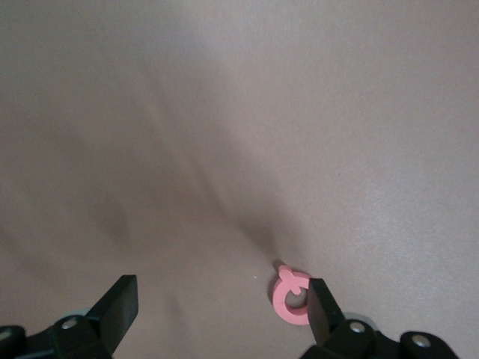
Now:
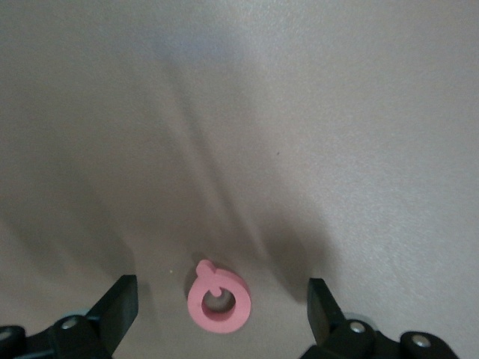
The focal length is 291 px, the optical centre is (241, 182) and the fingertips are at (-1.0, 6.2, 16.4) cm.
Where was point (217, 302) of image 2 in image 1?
[295, 299]
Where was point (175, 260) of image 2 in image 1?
[258, 268]
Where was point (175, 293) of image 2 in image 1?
[259, 294]
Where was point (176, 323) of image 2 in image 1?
[261, 320]
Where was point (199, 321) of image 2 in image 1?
[283, 316]
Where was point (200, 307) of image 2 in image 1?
[283, 304]
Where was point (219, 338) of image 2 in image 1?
[299, 329]
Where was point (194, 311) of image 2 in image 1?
[278, 308]
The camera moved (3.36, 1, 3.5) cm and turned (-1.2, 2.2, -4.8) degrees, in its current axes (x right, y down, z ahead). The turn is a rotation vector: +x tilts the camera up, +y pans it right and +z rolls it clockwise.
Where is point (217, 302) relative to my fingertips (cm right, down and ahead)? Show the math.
In image 1: (295, 299)
Lens distortion: small
With the camera's turn undone = (295, 299) rotated by (1.2, -2.2, 4.8) degrees = (274, 295)
Shift in x = 274 - 217 = 57 px
Pixels from centre = 274 - 241 = 33 px
Depth = (focal length * move right - pixels from centre * move ahead) / shift = (291 * 3.36 - 33 * 3.5) / 57 = (977.76 - 115.5) / 57 = 862.26 / 57 = 15.1 cm
Right of the camera = (x - centre x) * depth / focal length = (217 - 241) * 15.1 / 291 = -1.2 cm
Down from the camera = (y - centre y) * depth / focal length = (302 - 182) * 15.1 / 291 = 6.2 cm
Offset = (right, down, depth) - fingertips = (-1.2, 6.2, 15.1) - (-1.0, 6.2, 16.4) = (-0.2, 0.0, -1.3) cm
Between the fingers? yes
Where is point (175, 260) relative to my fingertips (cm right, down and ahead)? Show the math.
In image 1: (258, 268)
Lens distortion: small
With the camera's turn undone = (258, 268) rotated by (1.2, -2.2, 4.8) degrees = (240, 262)
Shift in x = 240 - 175 = 65 px
Pixels from centre = 240 - 241 = -1 px
Depth = (focal length * move right - pixels from centre * move ahead) / shift = (291 * 3.36 - (-1) * 3.5) / 65 = (977.76 - (-3.5)) / 65 = 981.26 / 65 = 15.1 cm
Right of the camera = (x - centre x) * depth / focal length = (175 - 241) * 15.1 / 291 = -3.4 cm
Down from the camera = (y - centre y) * depth / focal length = (260 - 182) * 15.1 / 291 = 4.0 cm
Offset = (right, down, depth) - fingertips = (-3.4, 4.0, 15.1) - (-1.0, 6.2, 16.4) = (-2.4, -2.2, -1.3) cm
Between the fingers? no
